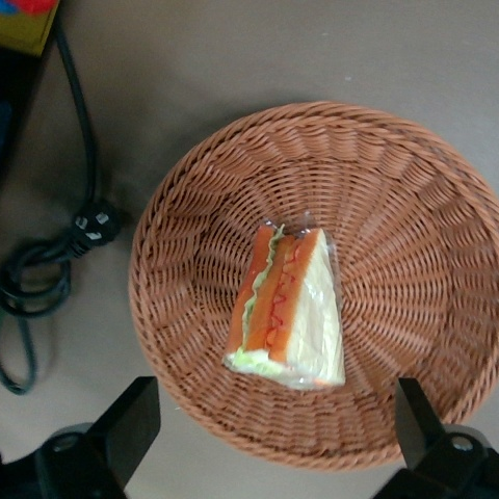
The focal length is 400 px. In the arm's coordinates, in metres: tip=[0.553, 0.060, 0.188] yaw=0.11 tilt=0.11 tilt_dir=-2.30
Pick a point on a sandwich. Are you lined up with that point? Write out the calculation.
Sandwich: pixel (288, 310)
Where the gripper would land: (301, 306)
Error right in the image ≈ -0.008 m
Error up in the image ≈ -0.001 m
Image right, in the arm's axes = (cos(yaw), sin(yaw)) = (cos(0.11), sin(0.11)) = (0.994, 0.110)
Image up, in the arm's axes = (-sin(yaw), cos(yaw)) = (-0.110, 0.994)
Move = error right × image right + error up × image up = -0.008 × (0.994, 0.110) + (-0.001) × (-0.110, 0.994) = (-0.008, -0.002) m
Target = tip + move = (0.553, 0.060) + (-0.008, -0.002) = (0.545, 0.058) m
Distance to move = √((-0.008)² + (-0.002)²) = 0.008 m
Lined up (within 0.02 m)? 0.008 < 0.02, so yes
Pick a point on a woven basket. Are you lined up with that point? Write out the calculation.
Woven basket: pixel (432, 230)
Where the gripper would land: (301, 306)
Error right in the image ≈ 0.096 m
Error up in the image ≈ 0.031 m
Image right, in the arm's axes = (cos(yaw), sin(yaw)) = (cos(0.11), sin(0.11)) = (0.994, 0.110)
Image up, in the arm's axes = (-sin(yaw), cos(yaw)) = (-0.110, 0.994)
Move = error right × image right + error up × image up = 0.096 × (0.994, 0.110) + 0.031 × (-0.110, 0.994) = (0.092, 0.041) m
Target = tip + move = (0.553, 0.060) + (0.092, 0.041) = (0.645, 0.101) m
Distance to move = √(0.092² + 0.041²) = 0.101 m
Lined up (within 0.02 m)? 0.101 ≥ 0.02, so no
